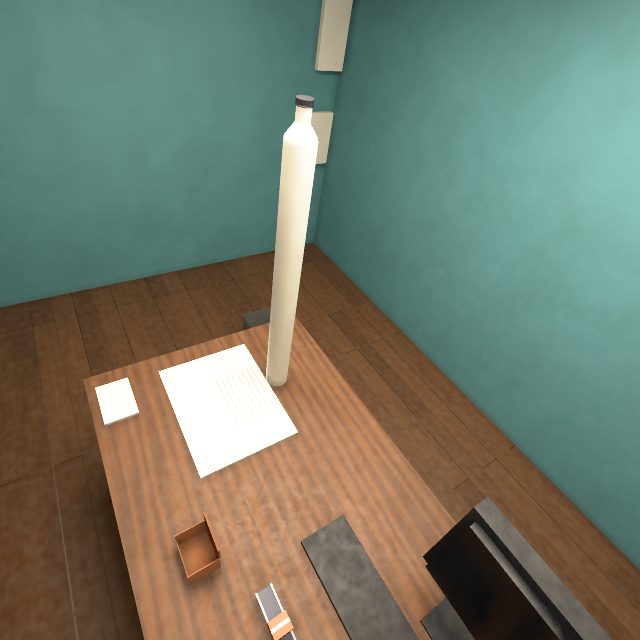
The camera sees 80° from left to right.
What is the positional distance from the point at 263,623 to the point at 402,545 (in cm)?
52.2

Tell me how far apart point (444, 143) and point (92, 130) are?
2.270 m

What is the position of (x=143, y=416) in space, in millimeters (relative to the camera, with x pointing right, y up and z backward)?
(-732, -400, -1581)

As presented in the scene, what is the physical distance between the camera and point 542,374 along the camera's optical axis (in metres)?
2.305

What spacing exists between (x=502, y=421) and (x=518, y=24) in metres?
2.324

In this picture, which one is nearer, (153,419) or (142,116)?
(153,419)

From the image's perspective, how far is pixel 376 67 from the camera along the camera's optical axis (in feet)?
9.002

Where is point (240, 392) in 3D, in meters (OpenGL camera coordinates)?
(-0.359, -0.327, -1.720)

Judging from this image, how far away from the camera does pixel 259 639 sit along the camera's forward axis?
1118 millimetres

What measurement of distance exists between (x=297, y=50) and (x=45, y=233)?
2.253 metres

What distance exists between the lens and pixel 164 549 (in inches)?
49.16

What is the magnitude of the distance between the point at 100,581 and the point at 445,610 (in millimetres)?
1534

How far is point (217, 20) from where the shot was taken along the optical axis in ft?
8.013

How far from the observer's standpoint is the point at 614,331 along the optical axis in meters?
1.912

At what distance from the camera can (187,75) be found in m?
2.548

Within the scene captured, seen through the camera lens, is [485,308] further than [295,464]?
Yes

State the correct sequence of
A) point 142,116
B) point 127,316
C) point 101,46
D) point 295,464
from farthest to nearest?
point 127,316, point 142,116, point 101,46, point 295,464

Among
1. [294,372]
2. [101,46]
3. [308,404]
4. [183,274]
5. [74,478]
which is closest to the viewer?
[308,404]

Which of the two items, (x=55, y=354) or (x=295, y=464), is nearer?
(x=295, y=464)

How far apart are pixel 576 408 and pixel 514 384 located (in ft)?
1.232

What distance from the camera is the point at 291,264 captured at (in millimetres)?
1316

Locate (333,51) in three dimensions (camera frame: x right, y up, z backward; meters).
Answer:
(0.102, 2.027, -2.877)

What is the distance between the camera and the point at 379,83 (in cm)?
276.1
